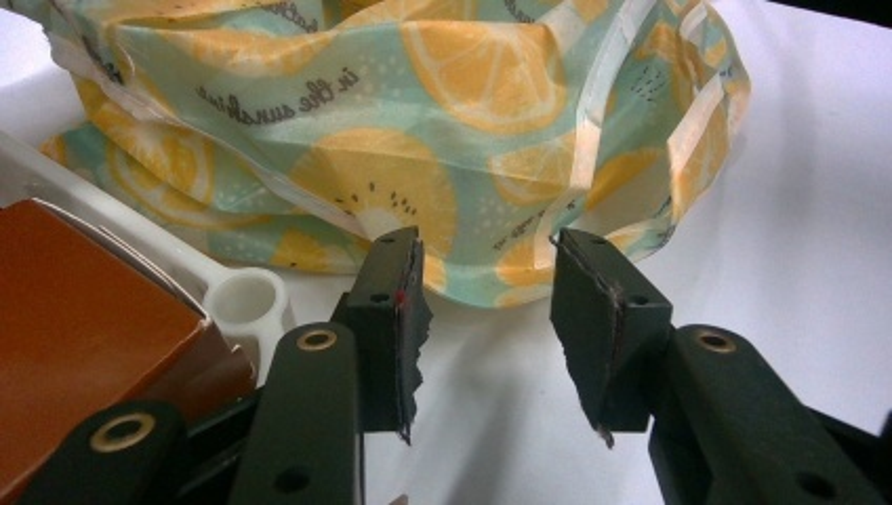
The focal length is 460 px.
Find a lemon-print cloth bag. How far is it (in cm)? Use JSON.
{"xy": [421, 127], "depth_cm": 10.3}
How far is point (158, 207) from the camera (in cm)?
12.1
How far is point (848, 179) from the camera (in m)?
0.19
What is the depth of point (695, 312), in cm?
14.4
